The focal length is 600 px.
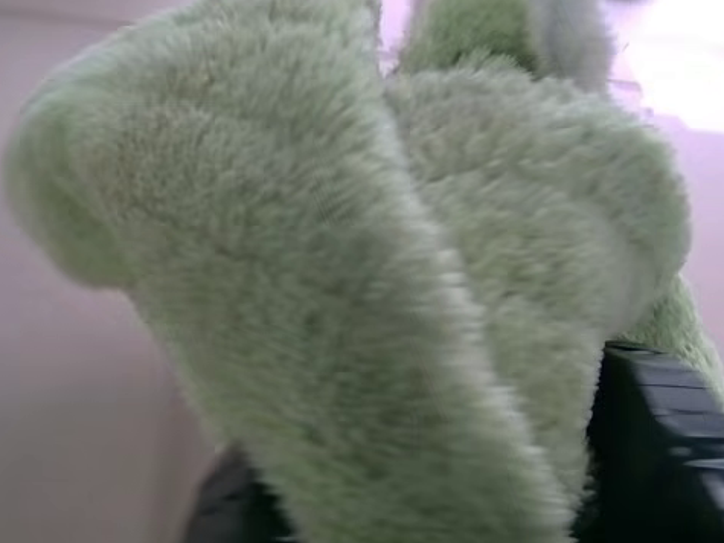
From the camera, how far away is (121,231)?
0.204ft

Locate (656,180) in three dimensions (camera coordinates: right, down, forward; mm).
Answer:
(37, -11, 72)

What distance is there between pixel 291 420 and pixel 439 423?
13mm

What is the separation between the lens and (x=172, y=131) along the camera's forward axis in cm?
6.3

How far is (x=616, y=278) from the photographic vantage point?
2.67 inches

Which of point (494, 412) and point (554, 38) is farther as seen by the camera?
point (554, 38)

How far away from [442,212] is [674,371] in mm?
32

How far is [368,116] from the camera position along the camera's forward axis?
6.1 cm

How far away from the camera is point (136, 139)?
6.3 cm

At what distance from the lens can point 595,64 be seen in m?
0.085

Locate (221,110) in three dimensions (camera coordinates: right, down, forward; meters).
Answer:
(-0.014, -0.016, 0.063)

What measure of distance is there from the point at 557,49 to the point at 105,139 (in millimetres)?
58

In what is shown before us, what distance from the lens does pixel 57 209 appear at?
0.074 m

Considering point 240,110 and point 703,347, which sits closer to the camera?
point 240,110

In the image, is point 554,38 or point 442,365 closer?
point 442,365

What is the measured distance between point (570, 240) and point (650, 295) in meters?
0.017

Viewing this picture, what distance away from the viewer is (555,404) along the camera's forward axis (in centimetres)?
5.9

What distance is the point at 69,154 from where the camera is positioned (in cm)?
6.7

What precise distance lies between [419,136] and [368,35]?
0.012m

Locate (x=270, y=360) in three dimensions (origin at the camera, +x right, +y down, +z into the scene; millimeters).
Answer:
(-8, 8, 55)
